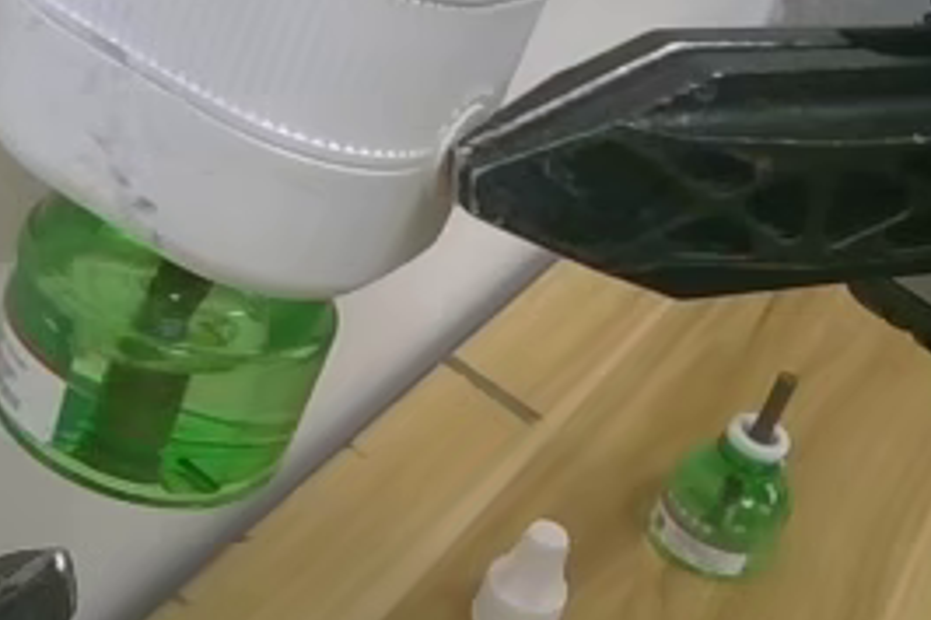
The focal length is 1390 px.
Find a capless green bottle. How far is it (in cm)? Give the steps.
Pixel: (729, 499)
Opposite edges: (707, 442), (780, 527)
Size in pixels = √((780 − 707)² + (527 − 442)²) = 112 px
Real size ≈ 3.8 cm
Distance = focal length × real size ÷ size in pixels = 1390 × 3.8 ÷ 112 = 47.2 cm
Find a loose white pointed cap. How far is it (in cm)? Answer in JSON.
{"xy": [523, 586], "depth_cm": 41.9}
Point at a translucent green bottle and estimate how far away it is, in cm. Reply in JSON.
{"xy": [162, 352], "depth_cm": 15.5}
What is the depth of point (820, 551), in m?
0.50
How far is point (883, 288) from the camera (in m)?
0.17
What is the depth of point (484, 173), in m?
0.13
